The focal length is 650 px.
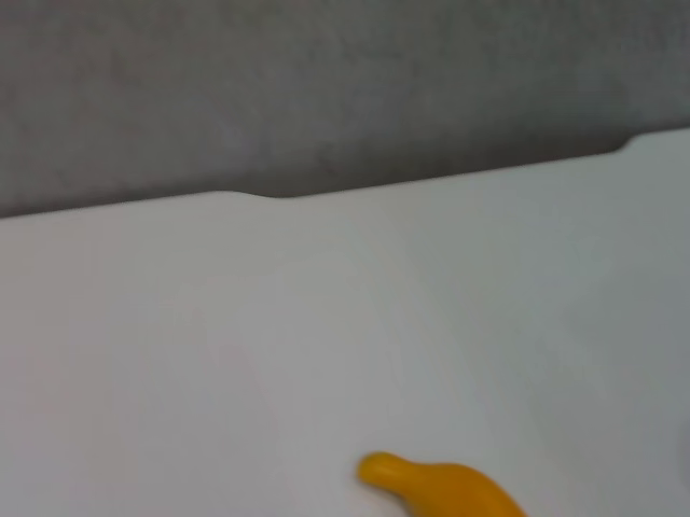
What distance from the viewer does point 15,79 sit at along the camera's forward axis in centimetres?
38.1

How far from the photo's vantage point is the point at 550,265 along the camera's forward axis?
0.436 metres

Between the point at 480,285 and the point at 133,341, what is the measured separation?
0.214m

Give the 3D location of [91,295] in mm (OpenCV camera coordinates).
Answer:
(-148, 21, 397)

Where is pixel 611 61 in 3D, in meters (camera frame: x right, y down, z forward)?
(0.205, -0.150, 0.496)

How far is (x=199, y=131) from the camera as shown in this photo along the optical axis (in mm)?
442

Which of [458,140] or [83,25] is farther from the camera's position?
[458,140]

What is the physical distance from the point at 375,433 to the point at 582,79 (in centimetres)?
32.6

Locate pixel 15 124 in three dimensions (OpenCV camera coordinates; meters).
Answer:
(-0.194, -0.083, 0.400)

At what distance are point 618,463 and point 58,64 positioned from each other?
376 mm

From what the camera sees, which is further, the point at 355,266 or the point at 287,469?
the point at 355,266

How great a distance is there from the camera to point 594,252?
44.8 centimetres

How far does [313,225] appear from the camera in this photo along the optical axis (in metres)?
0.448

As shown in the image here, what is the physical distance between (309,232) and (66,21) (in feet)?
0.623

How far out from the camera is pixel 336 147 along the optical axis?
18.95 inches

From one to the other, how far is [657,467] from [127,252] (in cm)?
32.7

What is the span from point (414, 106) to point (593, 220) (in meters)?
0.152

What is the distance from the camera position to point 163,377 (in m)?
0.357

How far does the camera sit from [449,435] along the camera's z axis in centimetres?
33.9

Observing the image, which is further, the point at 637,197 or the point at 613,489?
the point at 637,197

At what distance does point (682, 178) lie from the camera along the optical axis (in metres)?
0.513
